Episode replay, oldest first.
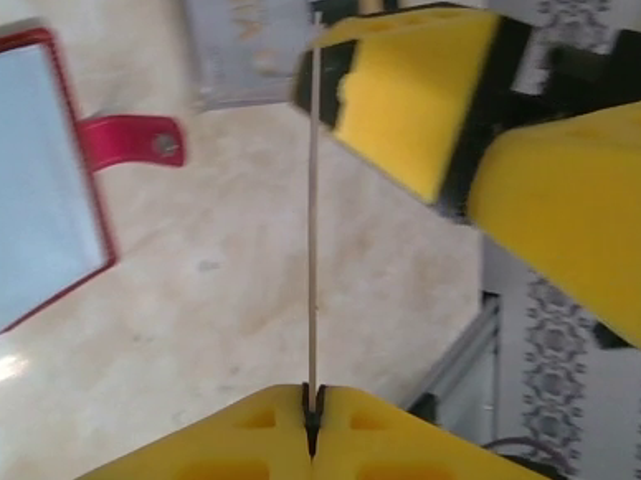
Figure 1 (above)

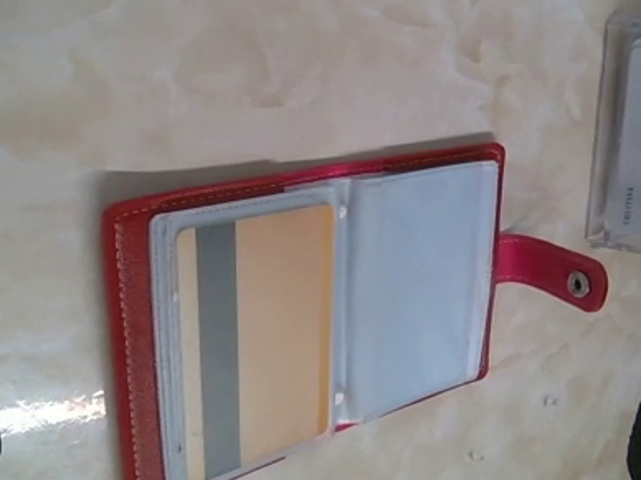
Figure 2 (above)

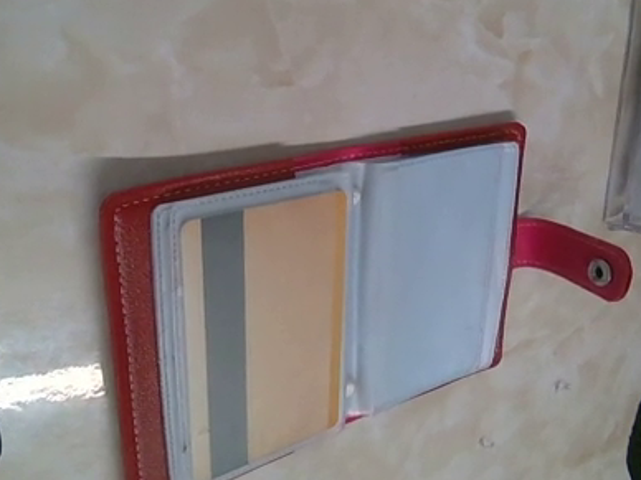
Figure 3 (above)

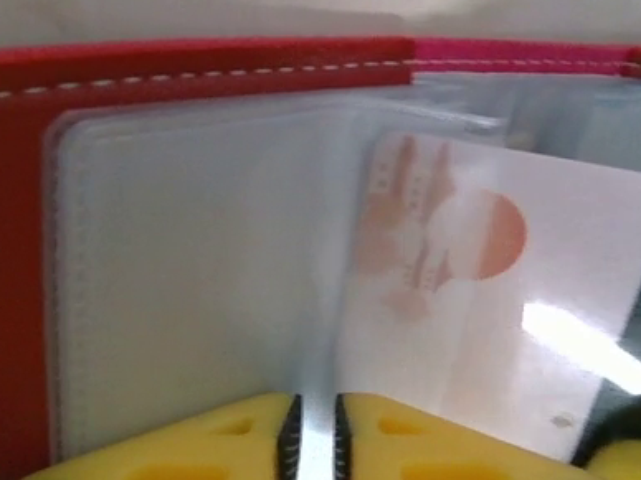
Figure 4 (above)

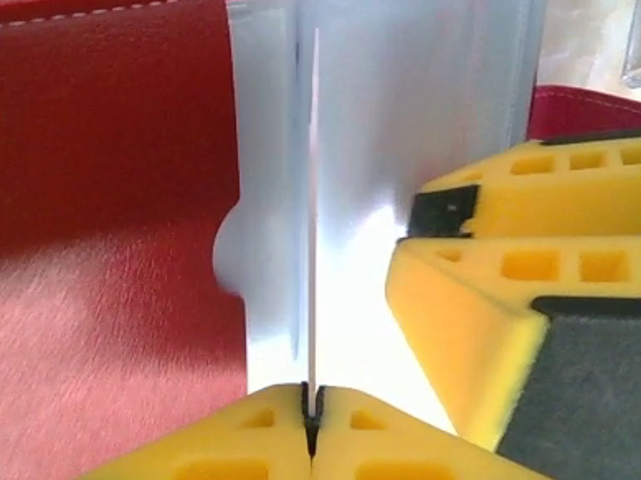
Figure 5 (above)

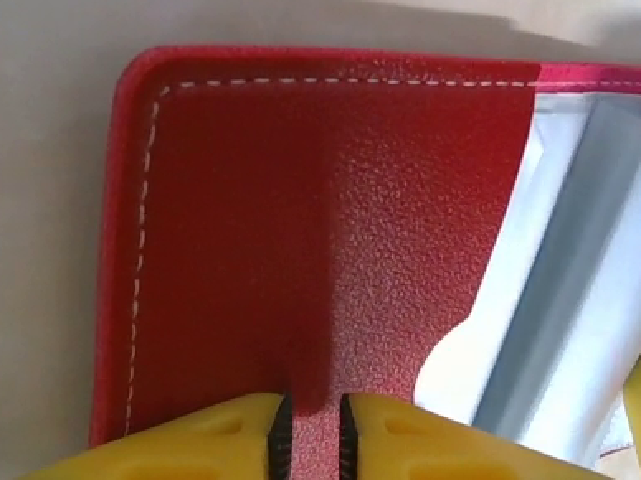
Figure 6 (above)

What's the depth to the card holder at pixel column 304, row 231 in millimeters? 82 mm.
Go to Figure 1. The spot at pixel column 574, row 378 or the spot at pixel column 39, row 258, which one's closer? The spot at pixel column 39, row 258.
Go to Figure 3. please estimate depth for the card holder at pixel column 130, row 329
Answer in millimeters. 174 mm.
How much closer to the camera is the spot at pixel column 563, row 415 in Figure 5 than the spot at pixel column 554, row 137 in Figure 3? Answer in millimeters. 152 mm.
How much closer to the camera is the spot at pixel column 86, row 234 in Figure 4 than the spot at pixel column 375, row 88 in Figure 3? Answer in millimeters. 138 mm.
